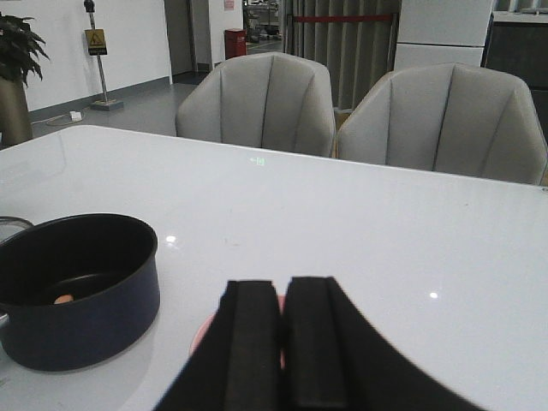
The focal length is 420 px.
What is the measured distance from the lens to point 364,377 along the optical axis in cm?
7.5

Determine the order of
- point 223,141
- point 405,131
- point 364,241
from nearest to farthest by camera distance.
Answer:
1. point 364,241
2. point 405,131
3. point 223,141

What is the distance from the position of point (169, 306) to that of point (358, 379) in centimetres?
44.4

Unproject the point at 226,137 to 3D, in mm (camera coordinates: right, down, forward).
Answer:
(-138, -177, 1284)

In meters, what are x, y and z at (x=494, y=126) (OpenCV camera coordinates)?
(0.528, -0.164, 1.007)

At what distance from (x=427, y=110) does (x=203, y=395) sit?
1.134 m

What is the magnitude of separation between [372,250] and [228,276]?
0.206 m

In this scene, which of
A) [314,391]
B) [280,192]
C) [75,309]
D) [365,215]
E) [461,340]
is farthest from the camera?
[280,192]

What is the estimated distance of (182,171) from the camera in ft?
2.822

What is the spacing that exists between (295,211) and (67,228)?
34.8 cm

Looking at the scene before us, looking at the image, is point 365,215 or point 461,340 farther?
point 365,215

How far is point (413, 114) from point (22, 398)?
1015mm

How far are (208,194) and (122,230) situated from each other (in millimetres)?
263

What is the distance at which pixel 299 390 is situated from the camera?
3.13 inches

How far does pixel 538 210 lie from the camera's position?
0.703 meters

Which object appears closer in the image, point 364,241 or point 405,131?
point 364,241

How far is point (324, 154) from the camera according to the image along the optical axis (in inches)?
43.64

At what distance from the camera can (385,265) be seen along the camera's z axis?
563 millimetres

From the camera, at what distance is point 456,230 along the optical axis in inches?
25.36

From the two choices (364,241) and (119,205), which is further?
(119,205)

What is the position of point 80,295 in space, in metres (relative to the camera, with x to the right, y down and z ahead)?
(-0.227, 0.119, 0.503)

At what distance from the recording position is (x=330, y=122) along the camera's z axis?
110.2 cm

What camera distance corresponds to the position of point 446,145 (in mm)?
1090
